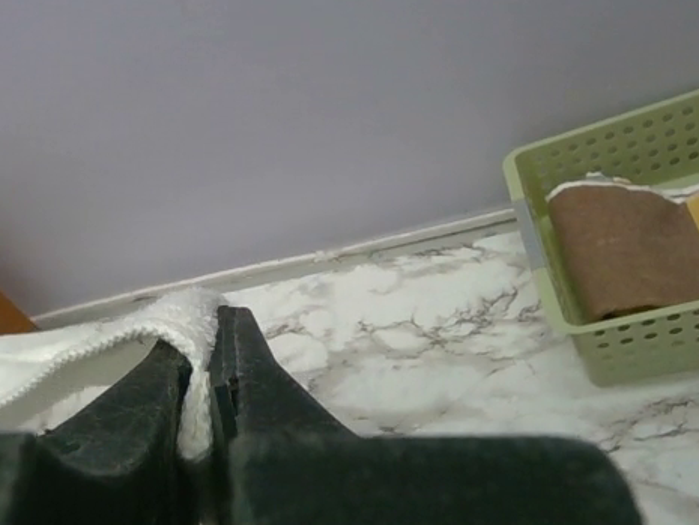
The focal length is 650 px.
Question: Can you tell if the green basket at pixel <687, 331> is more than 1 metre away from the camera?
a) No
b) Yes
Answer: a

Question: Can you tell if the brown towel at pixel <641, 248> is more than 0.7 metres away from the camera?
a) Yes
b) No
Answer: b

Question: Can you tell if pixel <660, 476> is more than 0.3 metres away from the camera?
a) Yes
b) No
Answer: a

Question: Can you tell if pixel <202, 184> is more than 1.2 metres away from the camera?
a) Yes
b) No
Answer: b

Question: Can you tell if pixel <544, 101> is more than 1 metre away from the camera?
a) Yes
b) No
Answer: b

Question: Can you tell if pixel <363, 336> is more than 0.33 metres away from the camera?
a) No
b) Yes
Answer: b

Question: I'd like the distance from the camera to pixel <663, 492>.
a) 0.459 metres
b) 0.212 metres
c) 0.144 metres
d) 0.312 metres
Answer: a

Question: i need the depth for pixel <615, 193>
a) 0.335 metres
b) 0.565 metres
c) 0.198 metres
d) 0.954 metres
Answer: b

